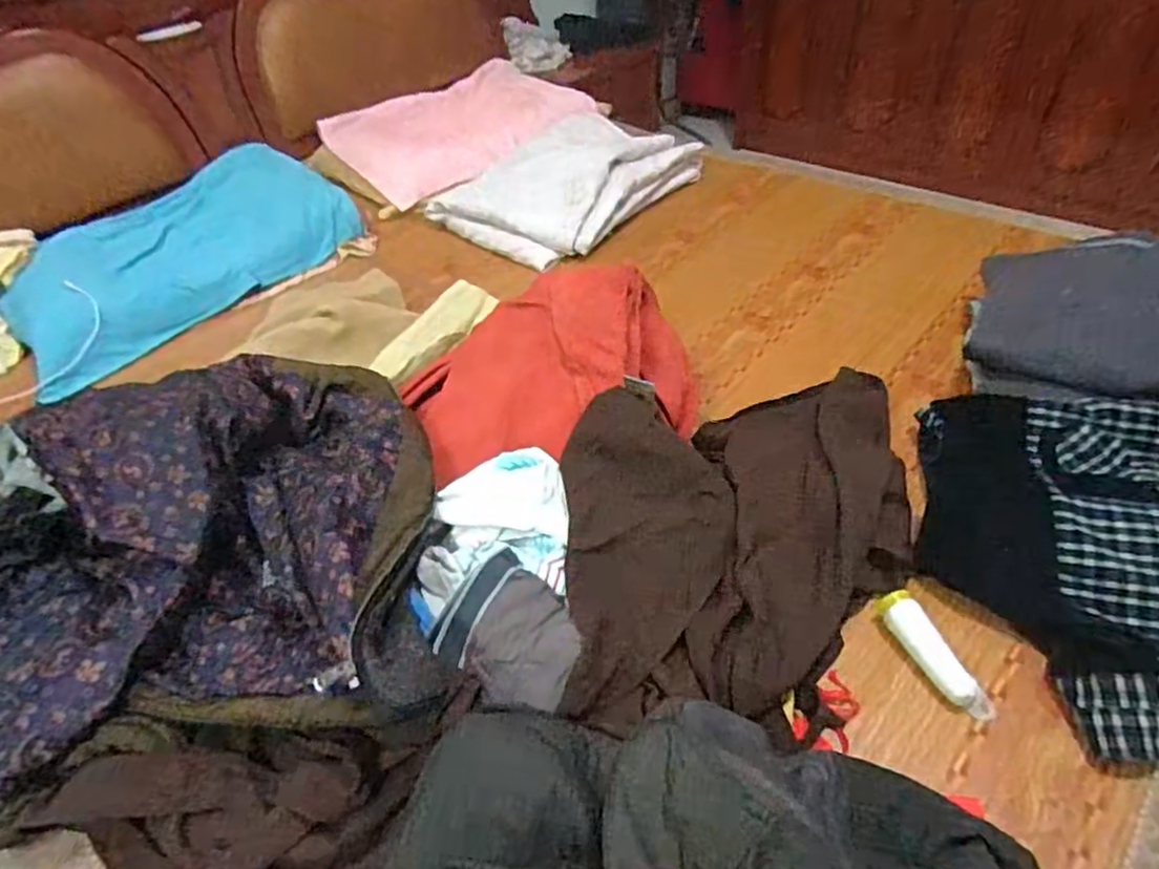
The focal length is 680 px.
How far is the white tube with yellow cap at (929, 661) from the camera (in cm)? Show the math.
Edges: (886, 594), (982, 721)
Actual size ≈ 16.5 cm
Size in the image = √((982 − 886)² + (721 − 594)²) = 159 px
Distance = focal length × actual size ÷ size in the image = 680 × 16.5 ÷ 159 = 70.6 cm
